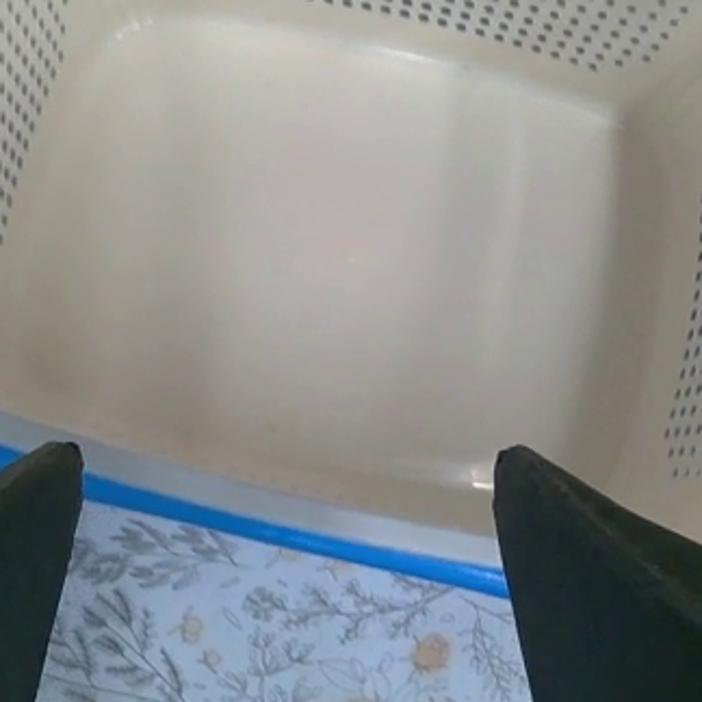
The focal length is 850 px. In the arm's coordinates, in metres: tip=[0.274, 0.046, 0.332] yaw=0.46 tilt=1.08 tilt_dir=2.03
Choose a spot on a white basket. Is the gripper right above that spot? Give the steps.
White basket: at (330, 174)
Spot straight below the gripper: (286, 482)
Error right in the image ~ 0.022 m
Error up in the image ~ 0.179 m
Image right, in the arm's axes = (cos(yaw), sin(yaw)) = (cos(0.46), sin(0.46)) = (0.896, 0.444)
Image up, in the arm's axes = (-sin(yaw), cos(yaw)) = (-0.444, 0.896)
Move = error right * image right + error up * image up = 0.022 * (0.896, 0.444) + 0.179 * (-0.444, 0.896) = (-0.060, 0.170) m
Target = tip + move = (0.274, 0.046) + (-0.060, 0.170) = (0.214, 0.216) m
Length of the move = sqrt((-0.060)**2 + 0.170**2) = 0.180 m
Lined up (within 0.02 m)? 0.180 >= 0.02, so no
